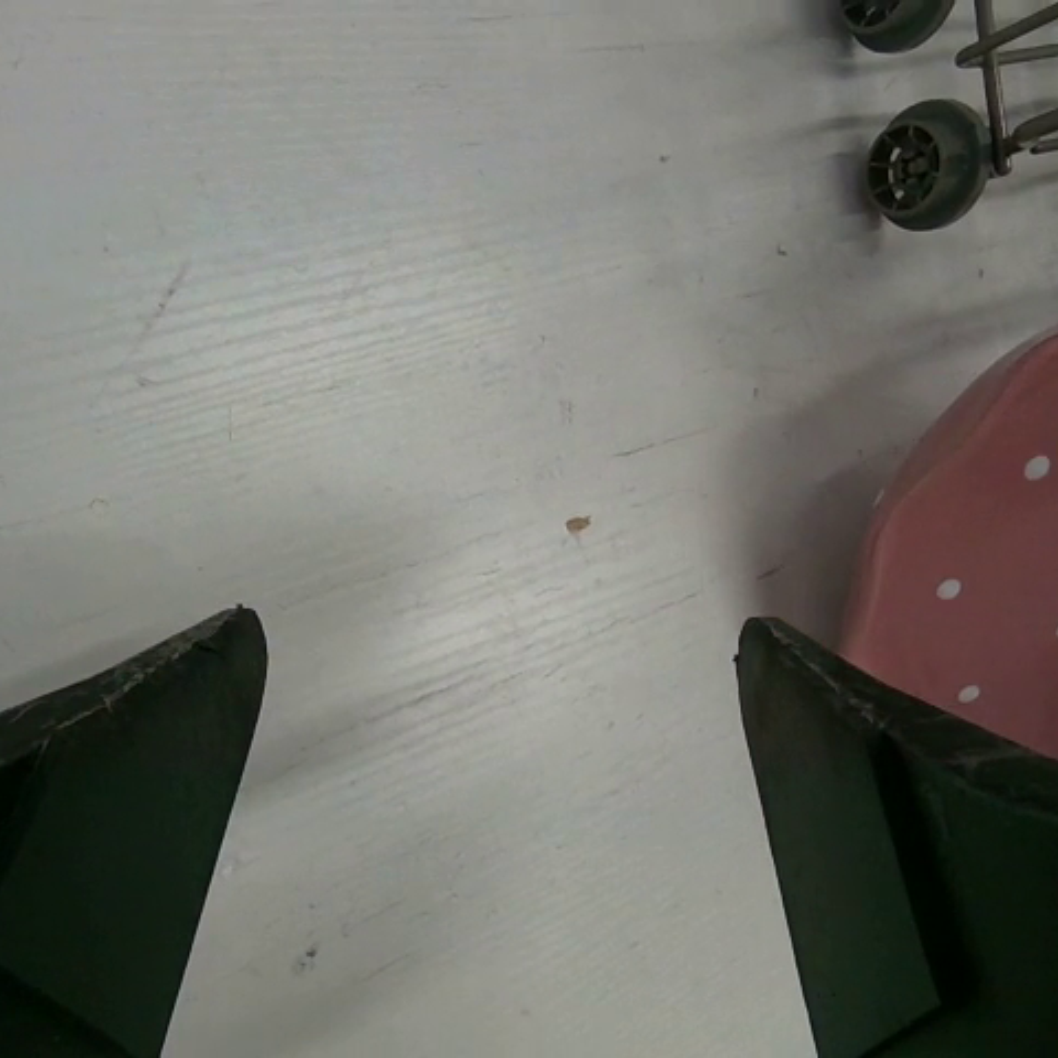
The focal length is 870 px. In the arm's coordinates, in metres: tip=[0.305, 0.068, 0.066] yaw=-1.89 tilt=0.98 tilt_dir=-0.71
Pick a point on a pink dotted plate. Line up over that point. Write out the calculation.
Pink dotted plate: pixel (1052, 589)
Spot straight below the gripper: (388, 609)
Offset right in the picture: about 0.175 m
Offset up in the picture: about 0.002 m
Picture right, in the arm's axes = (cos(yaw), sin(yaw)) = (cos(-1.89), sin(-1.89)) = (-0.314, -0.949)
Picture up, in the arm's axes = (-sin(yaw), cos(yaw)) = (0.949, -0.314)
Move = offset right * picture right + offset up * picture up = 0.175 * (-0.314, -0.949) + 0.002 * (0.949, -0.314) = (-0.053, -0.167) m
New position = tip + move = (0.305, 0.068) + (-0.053, -0.167) = (0.252, -0.099) m
Length of the move = sqrt((-0.053)^2 + (-0.167)^2) = 0.175 m
Lined up before the move (within 0.02 m)? 0.175 >= 0.02, so no
